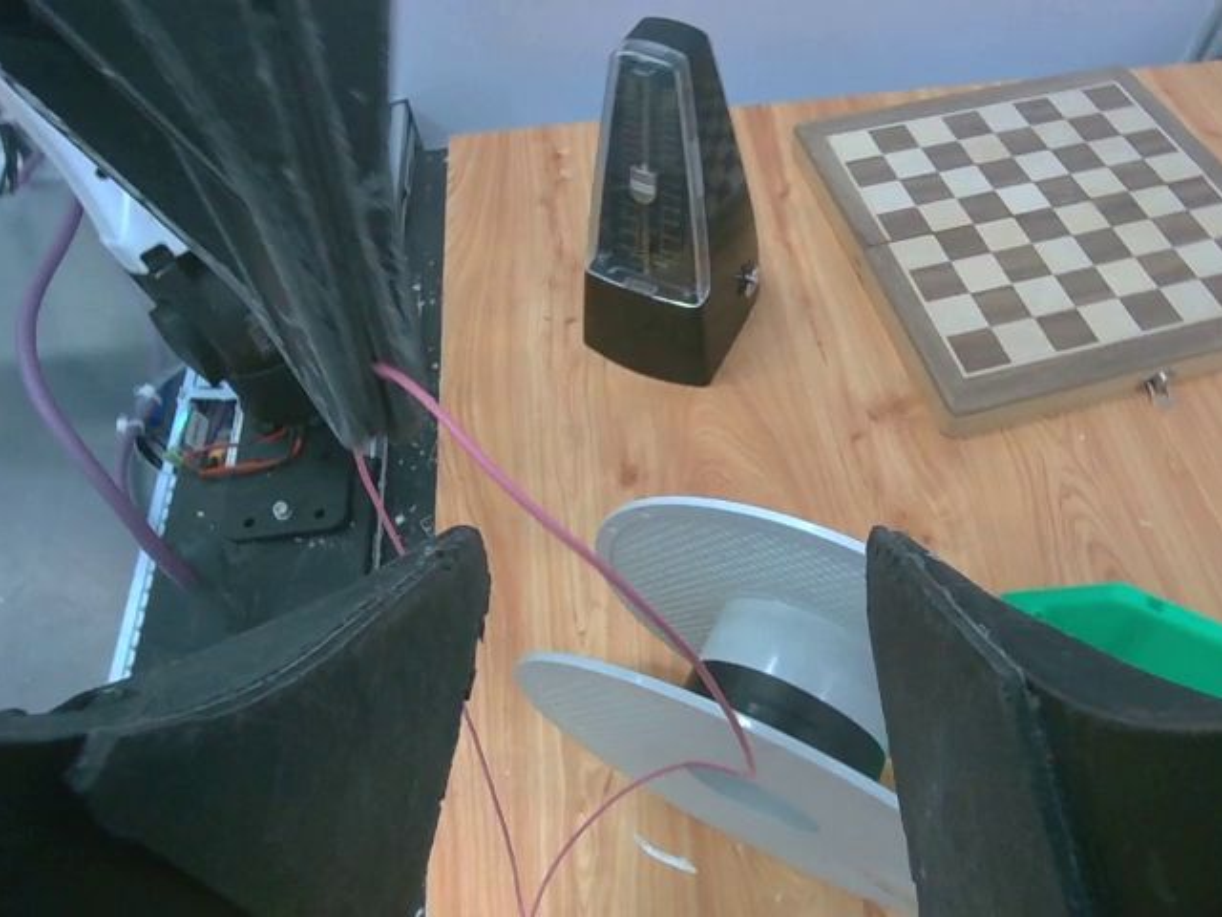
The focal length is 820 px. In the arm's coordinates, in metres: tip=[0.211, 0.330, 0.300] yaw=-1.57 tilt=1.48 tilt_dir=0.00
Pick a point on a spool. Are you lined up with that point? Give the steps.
Spool: pixel (747, 574)
Spot straight below the gripper: (675, 718)
Offset right in the image ≈ 0.024 m
Offset up in the image ≈ 0.061 m
Image right, in the arm's axes = (cos(yaw), sin(yaw)) = (cos(-1.57), sin(-1.57)) = (0.001, -1.000)
Image up, in the arm's axes = (-sin(yaw), cos(yaw)) = (1.000, 0.001)
Move = offset right × image right + offset up × image up = 0.024 × (0.001, -1.000) + 0.061 × (1.000, 0.001) = (0.061, -0.024) m
New position = tip + move = (0.211, 0.330) + (0.061, -0.024) = (0.272, 0.306) m
Distance to move = √(0.061² + (-0.024)²) = 0.066 m
Lined up (within 0.02 m)? 0.066 ≥ 0.02, so no
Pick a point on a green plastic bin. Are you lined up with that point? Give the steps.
Green plastic bin: pixel (1163, 639)
Spot straight below the gripper: (675, 718)
Offset right in the image ≈ 0.219 m
Offset up in the image ≈ 0.071 m
Image right, in the arm's axes = (cos(yaw), sin(yaw)) = (cos(-1.57), sin(-1.57)) = (0.001, -1.000)
Image up, in the arm's axes = (-sin(yaw), cos(yaw)) = (1.000, 0.001)
Move = offset right × image right + offset up × image up = 0.219 × (0.001, -1.000) + 0.071 × (1.000, 0.001) = (0.071, -0.219) m
New position = tip + move = (0.211, 0.330) + (0.071, -0.219) = (0.282, 0.111) m
Distance to move = √(0.071² + (-0.219)²) = 0.230 m
Lined up (within 0.02 m)? 0.230 ≥ 0.02, so no
